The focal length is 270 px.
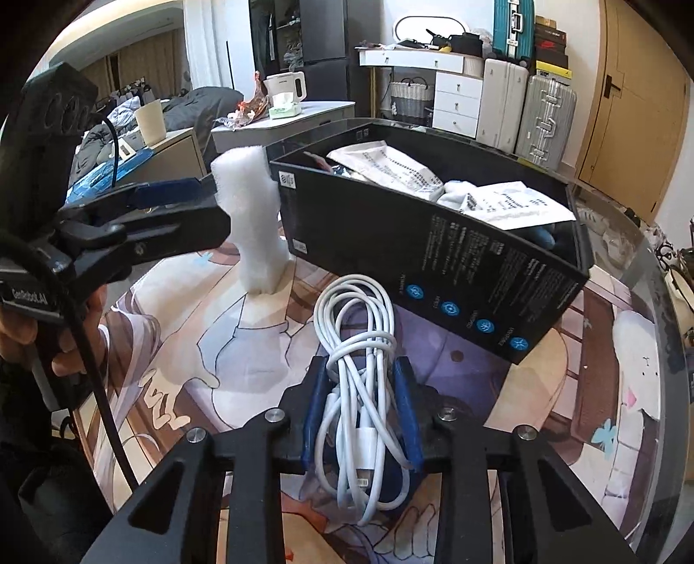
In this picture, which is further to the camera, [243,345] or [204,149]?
[204,149]

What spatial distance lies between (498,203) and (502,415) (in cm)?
11.7

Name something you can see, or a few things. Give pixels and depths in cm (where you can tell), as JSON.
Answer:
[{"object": "coiled white cable", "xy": [356, 330]}, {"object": "foam", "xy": [252, 217], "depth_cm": 12.7}, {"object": "black box", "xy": [434, 252], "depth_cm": 11.9}]

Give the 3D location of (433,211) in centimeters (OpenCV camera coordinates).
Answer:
(3.1, -3.7, 10.5)

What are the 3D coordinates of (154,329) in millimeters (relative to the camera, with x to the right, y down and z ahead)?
(-150, 21, 151)

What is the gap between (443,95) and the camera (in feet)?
4.668

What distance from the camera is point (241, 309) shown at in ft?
0.531

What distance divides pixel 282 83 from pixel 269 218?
131.8 cm

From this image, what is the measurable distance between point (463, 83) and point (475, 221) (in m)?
2.002

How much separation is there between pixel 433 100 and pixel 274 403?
87.15 inches

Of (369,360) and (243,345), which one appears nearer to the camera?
(369,360)

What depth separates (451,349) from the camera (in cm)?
14.2

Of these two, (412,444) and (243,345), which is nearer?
(412,444)

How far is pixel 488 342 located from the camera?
13.6 cm

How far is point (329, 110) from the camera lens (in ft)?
3.323

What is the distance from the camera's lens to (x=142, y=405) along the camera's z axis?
0.114 metres

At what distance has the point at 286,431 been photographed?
0.072 metres

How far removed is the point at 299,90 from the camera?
39.99 inches
